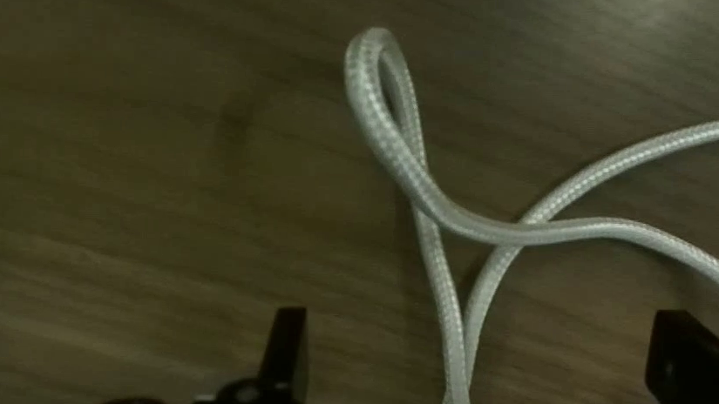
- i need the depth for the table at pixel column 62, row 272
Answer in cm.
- Approx. 17.0cm.
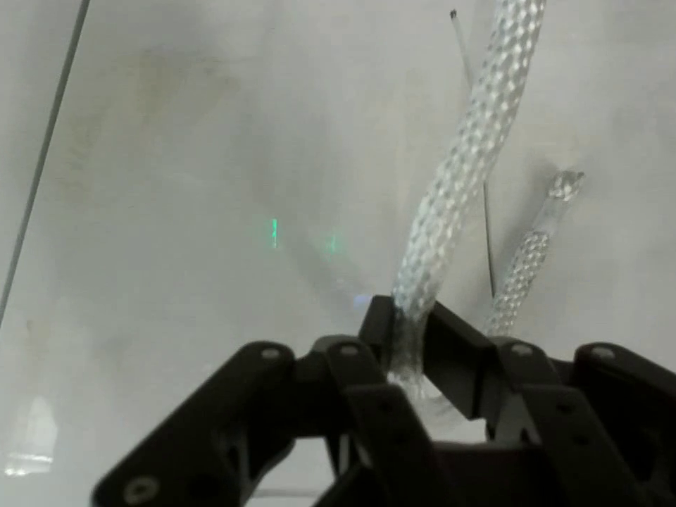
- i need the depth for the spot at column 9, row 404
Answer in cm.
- Approx. 30.5cm.
